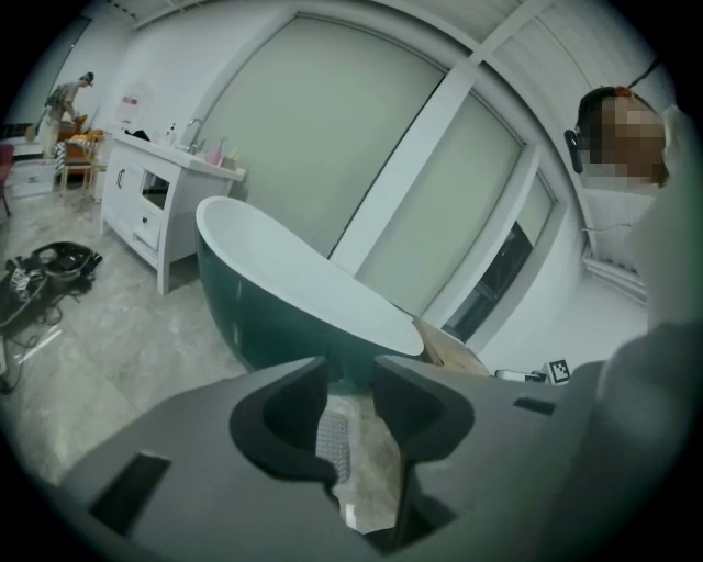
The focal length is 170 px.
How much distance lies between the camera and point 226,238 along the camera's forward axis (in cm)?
63.1

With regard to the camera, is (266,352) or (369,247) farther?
(369,247)

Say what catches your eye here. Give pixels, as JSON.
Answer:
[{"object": "mat", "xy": [332, 437]}, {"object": "white cabinet", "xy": [154, 203]}]

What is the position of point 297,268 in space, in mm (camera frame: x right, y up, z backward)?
(-324, 64, -953)

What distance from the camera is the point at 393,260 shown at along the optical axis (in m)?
1.321

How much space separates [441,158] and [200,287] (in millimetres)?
1977

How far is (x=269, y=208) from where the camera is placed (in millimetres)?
1073

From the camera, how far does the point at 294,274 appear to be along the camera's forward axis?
0.943 meters

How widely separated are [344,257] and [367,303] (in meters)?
0.349

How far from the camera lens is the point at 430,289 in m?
1.434

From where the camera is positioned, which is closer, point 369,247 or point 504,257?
point 369,247

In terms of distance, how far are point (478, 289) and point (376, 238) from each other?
1.446 metres

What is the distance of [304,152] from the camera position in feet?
3.160

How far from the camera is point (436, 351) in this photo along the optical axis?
77.8 cm

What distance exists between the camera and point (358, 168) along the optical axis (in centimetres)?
103.8

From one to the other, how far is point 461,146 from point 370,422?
2112mm

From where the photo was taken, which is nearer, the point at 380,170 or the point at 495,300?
the point at 380,170

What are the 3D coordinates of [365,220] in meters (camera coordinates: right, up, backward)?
(0.088, 0.385, -1.040)
